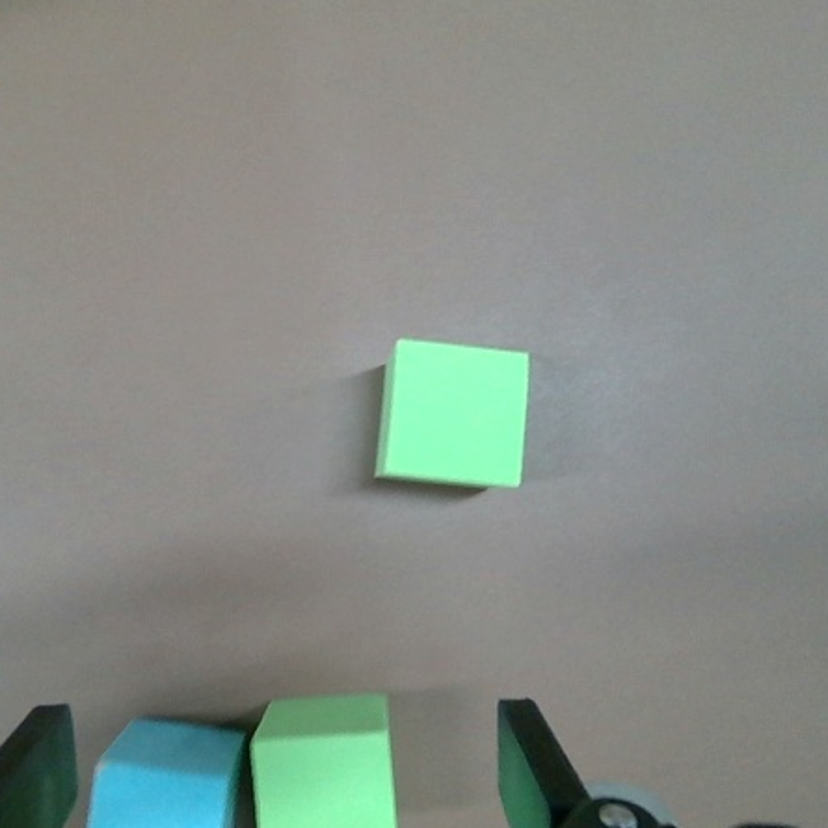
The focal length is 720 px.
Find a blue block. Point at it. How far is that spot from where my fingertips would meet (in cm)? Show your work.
Where the fingertips would meet: pixel (288, 711), depth ≈ 16.4 cm
Blue block: pixel (164, 789), depth ≈ 31.2 cm
Ahead = object depth − fingertip depth = 31.2 − 16.4 = 14.8 cm
Right of the fingertips ≈ -6.4 cm
Down from the fingertips ≈ 8.9 cm
Total distance = √(ahead² + right² + down²) = √(14.8² + (-6.4)² + 8.9²) = 18.4 cm
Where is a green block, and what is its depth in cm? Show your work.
Pixel: (320, 752)
Opposite edges: (256, 794), (393, 783)
Size in pixels = √((393 − 256)² + (794 − 783)²) = 137 px
True size ≈ 6.0 cm
Depth = focal length × true size / size in pixels = 720 × 6.0 / 137 = 31.5 cm
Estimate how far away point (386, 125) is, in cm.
38.5
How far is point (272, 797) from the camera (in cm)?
31.1
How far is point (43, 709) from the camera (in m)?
0.142
